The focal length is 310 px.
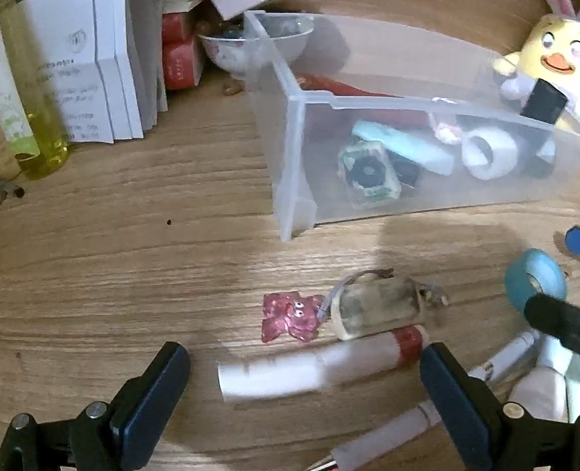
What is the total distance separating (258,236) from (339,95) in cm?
12.0

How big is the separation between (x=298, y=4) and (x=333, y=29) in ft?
0.36

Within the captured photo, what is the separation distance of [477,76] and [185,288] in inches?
13.37

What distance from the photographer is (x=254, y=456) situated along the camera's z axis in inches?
3.65

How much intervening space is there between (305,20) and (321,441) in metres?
0.27

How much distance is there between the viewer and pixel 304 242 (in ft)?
0.51

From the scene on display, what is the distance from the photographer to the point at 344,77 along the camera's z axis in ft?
0.81

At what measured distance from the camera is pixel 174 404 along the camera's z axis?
0.09m

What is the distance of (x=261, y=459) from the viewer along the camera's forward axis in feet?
0.30

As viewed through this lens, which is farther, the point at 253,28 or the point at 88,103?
the point at 88,103

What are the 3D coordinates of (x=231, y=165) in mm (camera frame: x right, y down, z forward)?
(-37, -44, 190)

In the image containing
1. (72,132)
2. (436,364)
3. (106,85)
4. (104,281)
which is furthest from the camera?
(72,132)

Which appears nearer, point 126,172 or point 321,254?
point 321,254

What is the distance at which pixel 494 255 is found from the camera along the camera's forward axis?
15.6cm

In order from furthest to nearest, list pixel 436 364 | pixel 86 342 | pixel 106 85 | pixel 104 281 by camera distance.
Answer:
pixel 106 85, pixel 104 281, pixel 86 342, pixel 436 364

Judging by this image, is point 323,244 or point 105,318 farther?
point 323,244

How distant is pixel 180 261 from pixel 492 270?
171 mm

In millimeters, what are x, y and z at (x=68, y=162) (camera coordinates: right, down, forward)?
(-177, -62, 195)

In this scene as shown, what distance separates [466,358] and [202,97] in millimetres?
275

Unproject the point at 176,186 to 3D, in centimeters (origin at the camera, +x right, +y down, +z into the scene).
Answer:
(-6.9, -3.1, 17.7)

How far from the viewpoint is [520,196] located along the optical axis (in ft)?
0.59

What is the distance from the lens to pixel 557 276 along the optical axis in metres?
0.13

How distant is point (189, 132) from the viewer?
213mm
